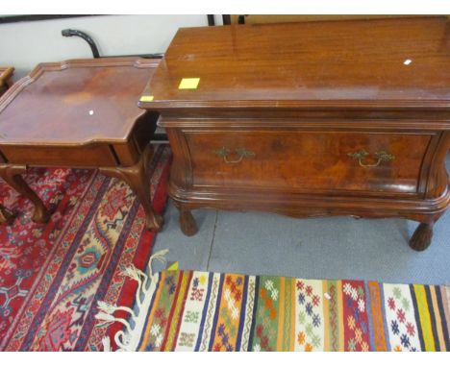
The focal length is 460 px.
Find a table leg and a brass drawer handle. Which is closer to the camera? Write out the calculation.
Table leg: pixel (138, 185), depth ≈ 167.5 cm
Brass drawer handle: pixel (377, 155), depth ≈ 140.5 cm
Compare the depths: 140.5 < 167.5
Closer: brass drawer handle
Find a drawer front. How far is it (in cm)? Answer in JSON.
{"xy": [308, 159], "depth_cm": 146.7}
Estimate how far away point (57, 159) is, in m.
1.64
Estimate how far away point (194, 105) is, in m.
1.34
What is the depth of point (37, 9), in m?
1.84
